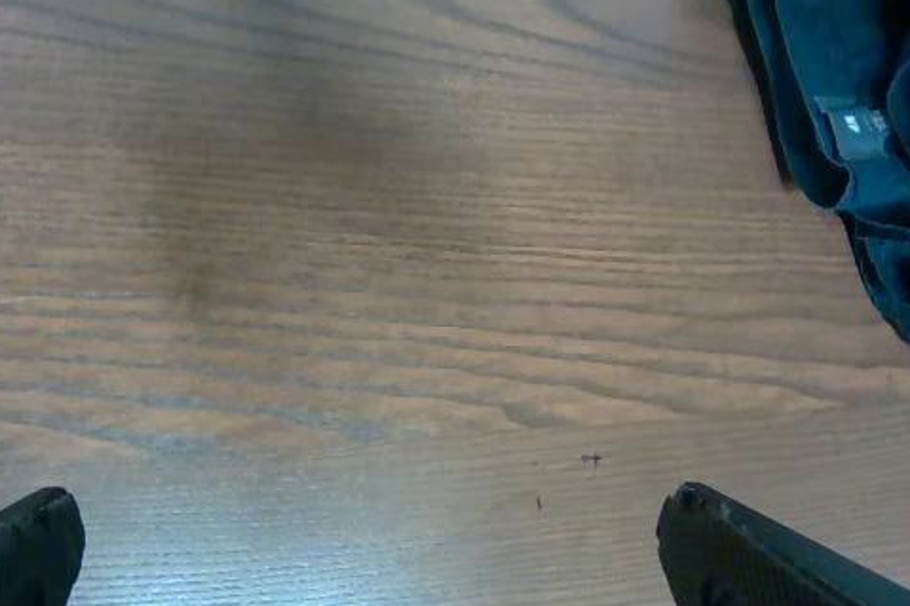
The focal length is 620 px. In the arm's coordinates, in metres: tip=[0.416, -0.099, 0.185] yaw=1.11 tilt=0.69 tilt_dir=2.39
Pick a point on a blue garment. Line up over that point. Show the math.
Blue garment: pixel (855, 25)
Going straight down, the gripper lands at: (270, 458)
Gap right in the picture ≈ 0.310 m
Gap up in the picture ≈ 0.239 m
Picture right, in the arm's axes = (cos(yaw), sin(yaw)) = (cos(1.11), sin(1.11)) = (0.445, 0.896)
Picture up, in the arm's axes = (-sin(yaw), cos(yaw)) = (-0.896, 0.445)
Move = gap right × picture right + gap up × picture up = 0.310 × (0.445, 0.896) + 0.239 × (-0.896, 0.445) = (-0.076, 0.384) m
Target = tip + move = (0.416, -0.099) + (-0.076, 0.384) = (0.340, 0.285) m
Length of the move = √((-0.076)² + 0.384²) = 0.391 m
Lined up already (within 0.02 m)? 0.391 ≥ 0.02, so no
